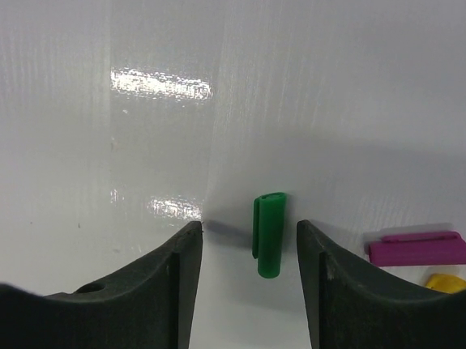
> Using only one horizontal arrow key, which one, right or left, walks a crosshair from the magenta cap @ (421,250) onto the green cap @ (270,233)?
left
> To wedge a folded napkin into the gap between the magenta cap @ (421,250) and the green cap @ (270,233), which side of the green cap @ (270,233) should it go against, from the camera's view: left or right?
right
